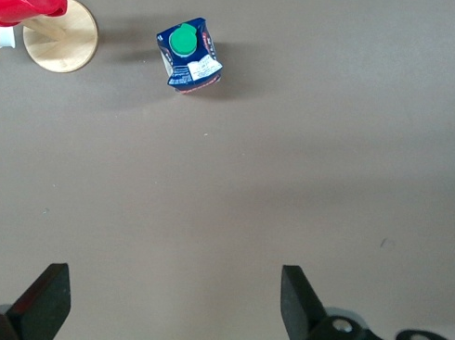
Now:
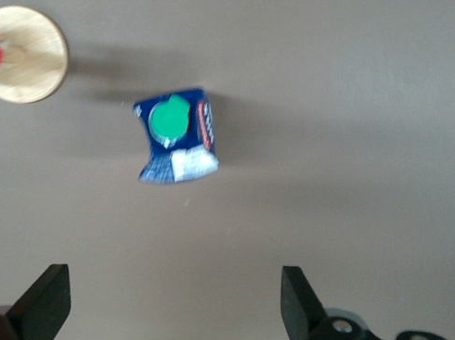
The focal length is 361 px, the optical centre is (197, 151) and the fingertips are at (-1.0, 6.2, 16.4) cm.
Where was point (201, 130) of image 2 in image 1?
[206, 44]
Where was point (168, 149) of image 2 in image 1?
[185, 61]
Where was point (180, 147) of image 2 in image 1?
[193, 60]
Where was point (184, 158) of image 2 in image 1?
[197, 67]
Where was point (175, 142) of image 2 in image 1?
[189, 55]
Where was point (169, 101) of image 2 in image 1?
[181, 27]
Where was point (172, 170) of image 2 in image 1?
[189, 75]
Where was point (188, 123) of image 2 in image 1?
[197, 40]
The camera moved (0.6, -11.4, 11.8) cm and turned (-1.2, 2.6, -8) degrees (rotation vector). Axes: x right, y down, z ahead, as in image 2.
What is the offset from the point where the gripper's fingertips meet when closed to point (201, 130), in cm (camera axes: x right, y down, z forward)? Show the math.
Same point in image 1: (206, 44)
Lens distortion: small
With the camera's turn undone = (206, 44) rotated by (1.2, -2.6, 8) degrees = (205, 37)
Parallax in y = 37 - 130 = -93 px
Pixels from centre = 37 - 151 = -114 px
Depth = (focal length * move down - pixels from centre * move ahead) / parallax = (361 * (-11.4) - (-114) * 11.8) / (-93) = (-4115.4 - (-1345.2)) / (-93) = -2770.2 / (-93) = 29.8 cm
Right of the camera = (x - centre x) * depth / focal length = (201 - 197) * 29.8 / 361 = 0.3 cm
Down from the camera = (y - centre y) * depth / focal length = (130 - 151) * 29.8 / 361 = -1.7 cm
From the fingertips = (right, down, depth) - fingertips = (0.3, -1.7, 29.8) - (-1.0, 6.2, 16.4) = (1.3, -7.9, 13.4) cm
Between the fingers? no
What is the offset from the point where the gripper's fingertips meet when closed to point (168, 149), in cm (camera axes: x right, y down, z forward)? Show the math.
Same point in image 1: (185, 61)
Lens distortion: small
With the camera's turn undone = (185, 61) rotated by (1.2, -2.6, 8) degrees = (182, 51)
Parallax in y = 51 - 149 = -98 px
Pixels from centre = 51 - 151 = -100 px
Depth = (focal length * move down - pixels from centre * move ahead) / parallax = (361 * (-11.4) - (-100) * 11.8) / (-98) = (-4115.4 - (-1180)) / (-98) = -2935.4 / (-98) = 30.0 cm
Right of the camera = (x - centre x) * depth / focal length = (168 - 197) * 30.0 / 361 = -2.4 cm
Down from the camera = (y - centre y) * depth / focal length = (149 - 151) * 30.0 / 361 = -0.2 cm
From the fingertips = (right, down, depth) - fingertips = (-2.4, -0.2, 30.0) - (-1.0, 6.2, 16.4) = (-1.4, -6.4, 13.6) cm
Between the fingers? no
